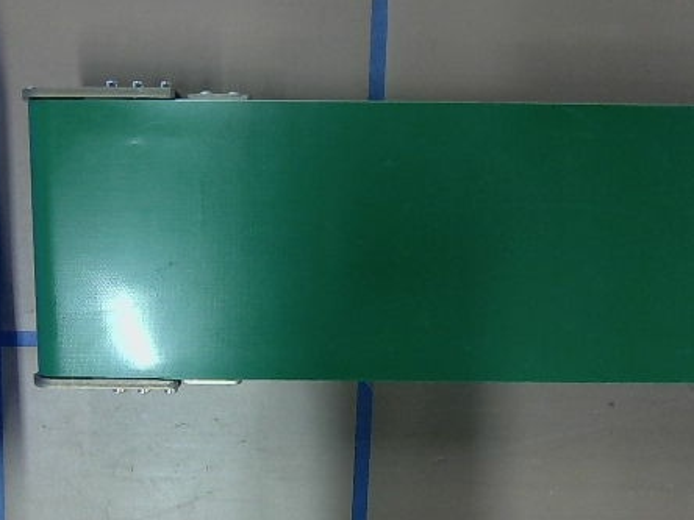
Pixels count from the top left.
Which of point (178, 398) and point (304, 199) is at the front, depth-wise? point (304, 199)
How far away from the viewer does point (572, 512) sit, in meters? approx. 0.481m
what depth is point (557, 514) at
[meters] approx. 0.481m
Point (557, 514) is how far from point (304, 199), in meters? approx. 0.274m
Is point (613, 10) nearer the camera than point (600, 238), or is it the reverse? point (600, 238)
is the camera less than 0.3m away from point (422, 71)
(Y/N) N
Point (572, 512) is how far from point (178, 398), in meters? approx. 0.271m
